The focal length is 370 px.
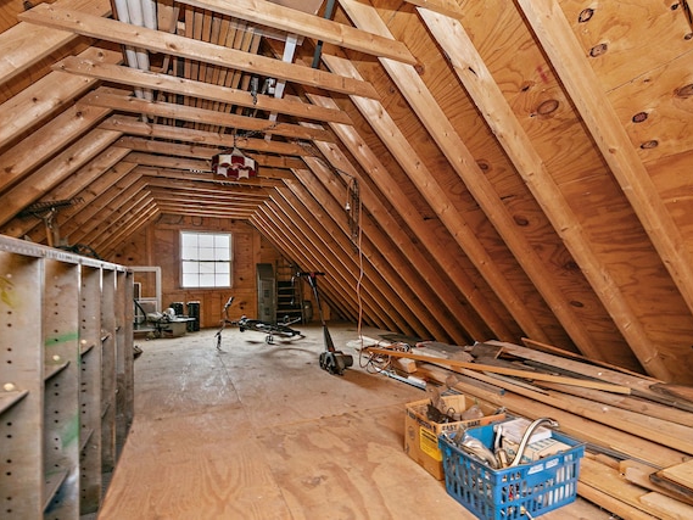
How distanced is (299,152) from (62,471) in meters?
3.16

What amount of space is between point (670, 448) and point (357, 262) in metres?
3.58

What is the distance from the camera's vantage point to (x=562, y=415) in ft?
8.05

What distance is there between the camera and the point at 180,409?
10.0 feet

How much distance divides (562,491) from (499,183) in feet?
5.77

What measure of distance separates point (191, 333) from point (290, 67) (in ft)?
20.1

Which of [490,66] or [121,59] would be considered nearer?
[490,66]

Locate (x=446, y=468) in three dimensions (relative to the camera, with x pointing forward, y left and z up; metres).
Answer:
(1.86, -0.51, -1.05)

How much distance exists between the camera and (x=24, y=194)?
9.95 ft

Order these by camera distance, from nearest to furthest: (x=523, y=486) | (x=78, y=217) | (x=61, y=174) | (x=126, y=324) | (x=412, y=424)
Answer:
1. (x=523, y=486)
2. (x=412, y=424)
3. (x=126, y=324)
4. (x=61, y=174)
5. (x=78, y=217)

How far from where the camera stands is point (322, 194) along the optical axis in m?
4.45

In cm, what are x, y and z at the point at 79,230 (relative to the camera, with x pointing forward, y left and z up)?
(489, 352, 39)

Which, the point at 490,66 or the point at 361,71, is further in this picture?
the point at 361,71

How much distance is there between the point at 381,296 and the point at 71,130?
4.19 metres

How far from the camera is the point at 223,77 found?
2.75m

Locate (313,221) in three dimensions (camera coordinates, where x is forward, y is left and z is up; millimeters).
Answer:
(5307, 469, 562)

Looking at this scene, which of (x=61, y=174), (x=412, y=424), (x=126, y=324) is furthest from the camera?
(x=61, y=174)

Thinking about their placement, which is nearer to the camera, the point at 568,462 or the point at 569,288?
the point at 568,462

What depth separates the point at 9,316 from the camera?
110cm

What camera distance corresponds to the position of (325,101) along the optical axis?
2993 millimetres

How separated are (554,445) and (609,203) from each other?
1.31 metres

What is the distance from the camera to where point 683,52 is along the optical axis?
1401 mm

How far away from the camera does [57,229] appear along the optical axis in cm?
393
